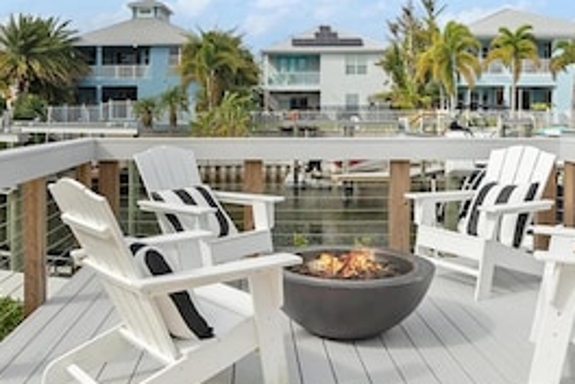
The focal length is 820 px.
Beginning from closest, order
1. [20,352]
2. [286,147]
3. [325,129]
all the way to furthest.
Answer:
[20,352]
[286,147]
[325,129]

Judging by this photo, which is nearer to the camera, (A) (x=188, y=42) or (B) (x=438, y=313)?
(B) (x=438, y=313)

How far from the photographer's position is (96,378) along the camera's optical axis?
3386 mm

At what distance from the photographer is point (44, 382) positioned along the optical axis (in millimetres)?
3203

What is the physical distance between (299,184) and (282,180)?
4.00ft

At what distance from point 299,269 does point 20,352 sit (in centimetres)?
135

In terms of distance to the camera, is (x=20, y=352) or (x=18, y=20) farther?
(x=18, y=20)

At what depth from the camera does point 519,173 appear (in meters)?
5.28

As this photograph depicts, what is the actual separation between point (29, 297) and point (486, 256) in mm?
2596

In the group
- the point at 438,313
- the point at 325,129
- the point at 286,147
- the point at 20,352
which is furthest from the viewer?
the point at 325,129

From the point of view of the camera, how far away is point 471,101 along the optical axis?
40362 millimetres

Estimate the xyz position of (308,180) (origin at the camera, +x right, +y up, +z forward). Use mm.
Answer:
(709, 458, 28918)

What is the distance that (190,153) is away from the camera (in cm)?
535

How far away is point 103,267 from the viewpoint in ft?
10.1

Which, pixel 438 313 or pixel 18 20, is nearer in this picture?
pixel 438 313

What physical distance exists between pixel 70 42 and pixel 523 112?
69.1 feet

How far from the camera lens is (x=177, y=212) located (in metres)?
4.64

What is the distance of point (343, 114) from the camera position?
3597 centimetres

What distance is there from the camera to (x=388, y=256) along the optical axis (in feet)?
13.7

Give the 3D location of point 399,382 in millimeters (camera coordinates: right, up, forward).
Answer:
(450, -761, 3446)

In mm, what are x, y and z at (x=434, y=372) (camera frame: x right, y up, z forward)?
(615, -746, 3587)

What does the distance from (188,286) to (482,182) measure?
117 inches

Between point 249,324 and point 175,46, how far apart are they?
120 feet
